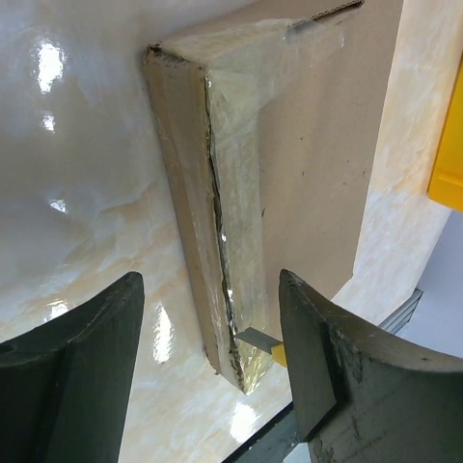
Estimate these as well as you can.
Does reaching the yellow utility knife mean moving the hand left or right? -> right
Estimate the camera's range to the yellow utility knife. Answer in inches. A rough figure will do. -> 8 inches
